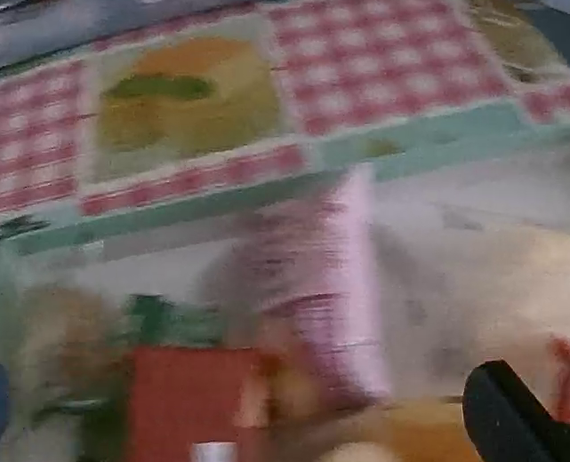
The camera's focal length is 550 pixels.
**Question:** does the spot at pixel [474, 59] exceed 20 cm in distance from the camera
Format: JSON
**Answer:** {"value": true}

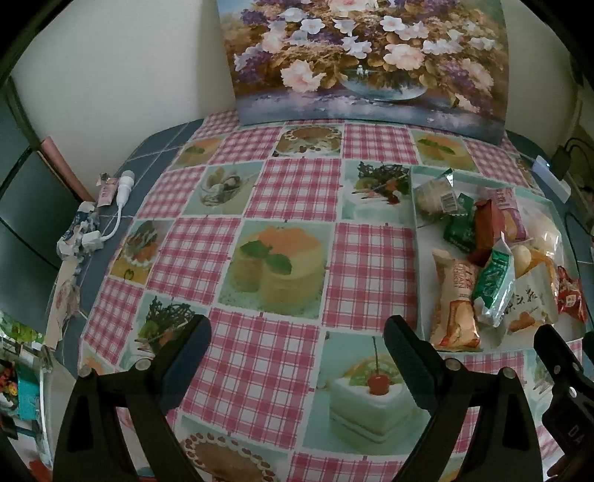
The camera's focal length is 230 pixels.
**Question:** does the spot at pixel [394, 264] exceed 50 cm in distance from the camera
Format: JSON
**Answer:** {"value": false}

